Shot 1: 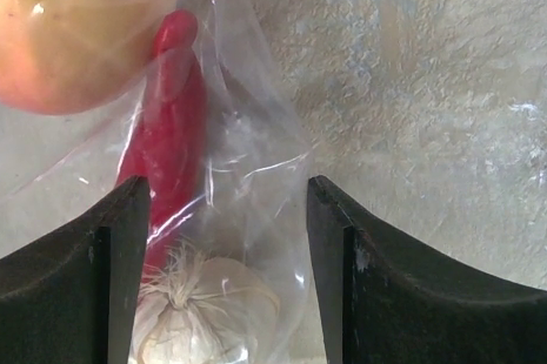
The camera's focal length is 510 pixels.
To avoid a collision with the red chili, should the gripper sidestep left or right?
right
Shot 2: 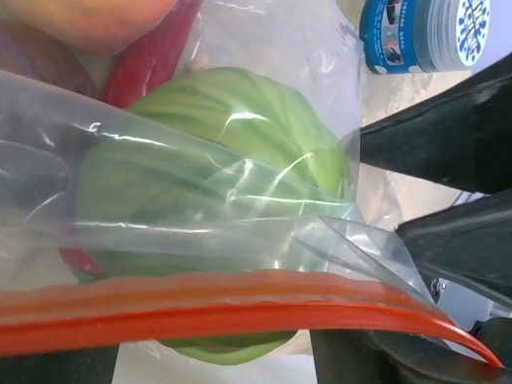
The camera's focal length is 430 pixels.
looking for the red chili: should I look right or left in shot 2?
left
